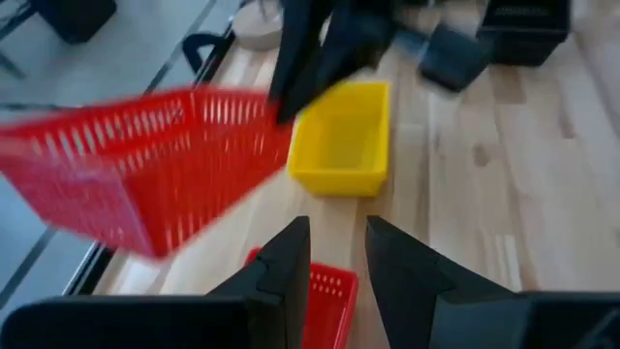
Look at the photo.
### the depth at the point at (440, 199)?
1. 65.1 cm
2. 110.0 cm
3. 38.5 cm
3

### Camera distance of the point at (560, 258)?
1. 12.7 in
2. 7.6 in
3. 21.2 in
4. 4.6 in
1

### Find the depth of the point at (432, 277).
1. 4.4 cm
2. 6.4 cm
2

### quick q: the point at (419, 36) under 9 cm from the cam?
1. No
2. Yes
1

